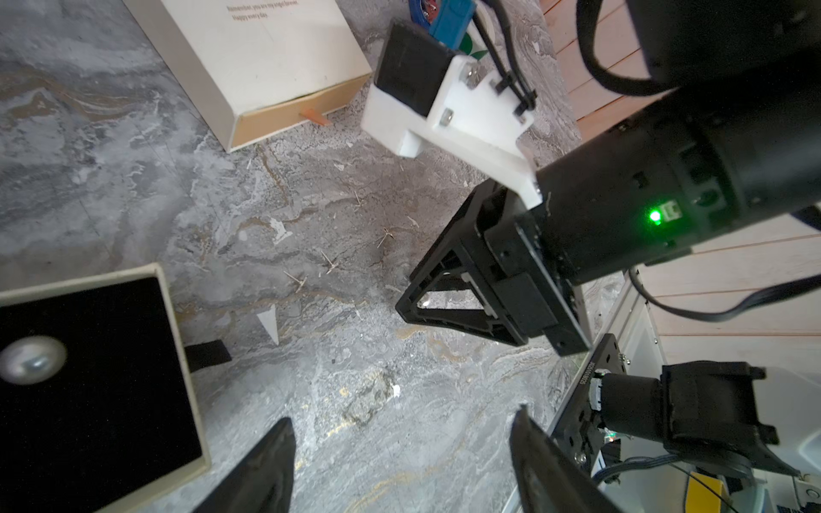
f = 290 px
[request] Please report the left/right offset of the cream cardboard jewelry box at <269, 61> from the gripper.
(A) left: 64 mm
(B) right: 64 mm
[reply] (A) left: 64 mm
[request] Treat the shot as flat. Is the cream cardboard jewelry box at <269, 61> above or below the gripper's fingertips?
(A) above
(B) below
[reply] (A) above
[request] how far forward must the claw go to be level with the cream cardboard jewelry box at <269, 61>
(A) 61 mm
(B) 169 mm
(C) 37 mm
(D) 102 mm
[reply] (D) 102 mm
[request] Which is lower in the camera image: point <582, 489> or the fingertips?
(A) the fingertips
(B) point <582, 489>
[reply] (B) point <582, 489>
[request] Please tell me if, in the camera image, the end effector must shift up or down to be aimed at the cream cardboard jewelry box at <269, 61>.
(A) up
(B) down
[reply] (A) up
